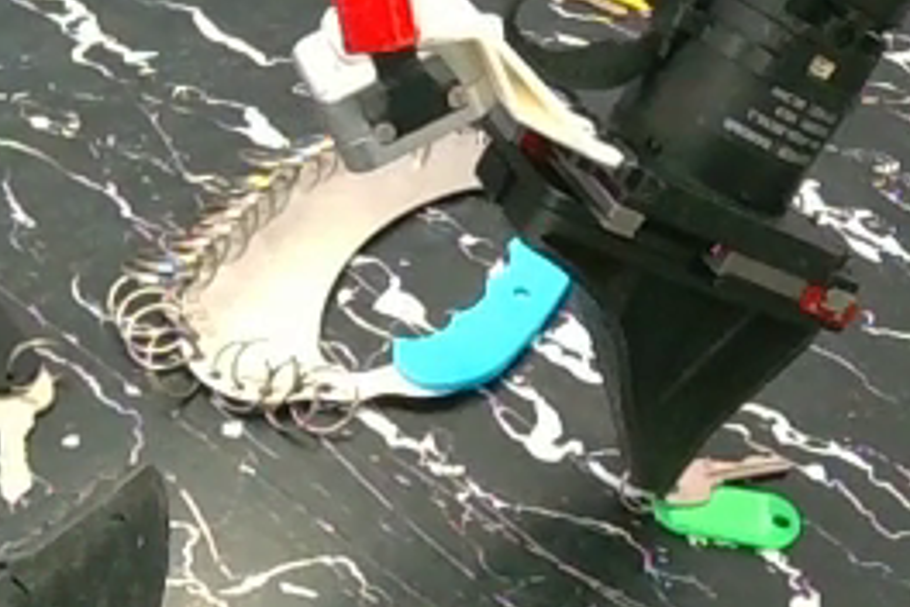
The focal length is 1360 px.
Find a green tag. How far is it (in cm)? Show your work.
Pixel: (756, 519)
Edge pixels: (660, 507), (800, 524)
Span in pixels = sqrt((800 - 660)^2 + (524 - 507)^2) = 141 px
Actual span: about 4.6 cm
Depth = focal length * actual span / span in pixels = 1360 * 4.6 / 141 = 44.4 cm
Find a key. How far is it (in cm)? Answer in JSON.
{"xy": [5, 412], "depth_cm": 41.9}
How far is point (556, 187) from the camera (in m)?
0.34
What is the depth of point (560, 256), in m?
0.35
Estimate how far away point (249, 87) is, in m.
0.56
